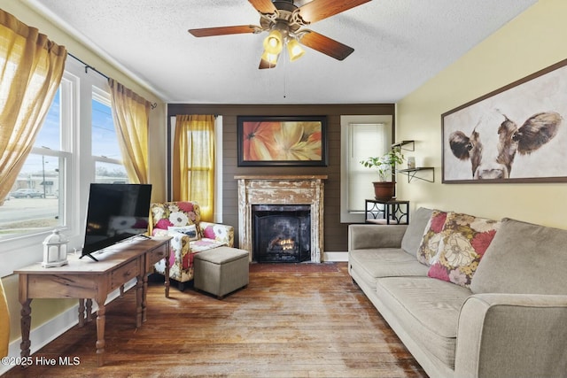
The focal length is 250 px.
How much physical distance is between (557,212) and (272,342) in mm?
2202

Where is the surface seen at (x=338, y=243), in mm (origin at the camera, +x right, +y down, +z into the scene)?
(907, 885, 4086)

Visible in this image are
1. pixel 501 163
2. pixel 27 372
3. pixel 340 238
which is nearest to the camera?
pixel 27 372

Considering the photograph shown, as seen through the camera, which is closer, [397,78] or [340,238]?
[397,78]

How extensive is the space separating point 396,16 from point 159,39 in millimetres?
2001

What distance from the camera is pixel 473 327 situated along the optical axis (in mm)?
1145

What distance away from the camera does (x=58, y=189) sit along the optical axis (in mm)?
2193

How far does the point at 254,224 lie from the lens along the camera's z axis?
13.1 feet

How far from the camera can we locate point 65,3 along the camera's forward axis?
5.94 ft

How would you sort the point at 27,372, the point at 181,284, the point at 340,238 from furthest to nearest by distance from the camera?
the point at 340,238
the point at 181,284
the point at 27,372

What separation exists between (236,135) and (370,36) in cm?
242

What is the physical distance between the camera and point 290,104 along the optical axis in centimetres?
401

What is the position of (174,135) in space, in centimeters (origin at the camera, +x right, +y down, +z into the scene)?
(-174, -85, 398)

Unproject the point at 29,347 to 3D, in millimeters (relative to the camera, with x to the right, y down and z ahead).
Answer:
(-1711, 1069, 1683)

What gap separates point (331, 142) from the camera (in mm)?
4051

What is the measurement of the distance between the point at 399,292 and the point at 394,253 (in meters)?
0.98

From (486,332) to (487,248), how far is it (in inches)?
36.4

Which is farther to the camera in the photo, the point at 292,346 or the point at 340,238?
the point at 340,238

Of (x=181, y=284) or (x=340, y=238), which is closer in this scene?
(x=181, y=284)

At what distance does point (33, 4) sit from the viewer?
1817 mm

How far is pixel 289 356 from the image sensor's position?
5.91 ft

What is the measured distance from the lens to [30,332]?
1812 mm

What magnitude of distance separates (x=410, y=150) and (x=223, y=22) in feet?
9.58
